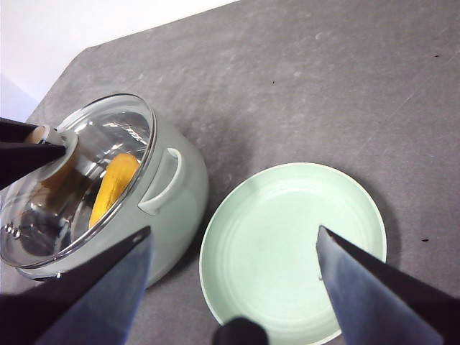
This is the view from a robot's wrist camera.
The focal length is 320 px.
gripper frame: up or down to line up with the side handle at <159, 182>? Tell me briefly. Go down.
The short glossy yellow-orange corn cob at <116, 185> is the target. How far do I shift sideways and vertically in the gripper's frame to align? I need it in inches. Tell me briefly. Shift 6.2 inches left and 3.9 inches down.
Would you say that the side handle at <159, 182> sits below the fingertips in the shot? No.
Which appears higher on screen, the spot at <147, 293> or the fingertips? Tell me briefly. The fingertips are higher in the camera image.
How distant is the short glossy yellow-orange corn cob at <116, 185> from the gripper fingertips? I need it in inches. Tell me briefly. Something like 13.1 inches.
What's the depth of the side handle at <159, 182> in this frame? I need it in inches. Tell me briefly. 13.5 inches from the camera.
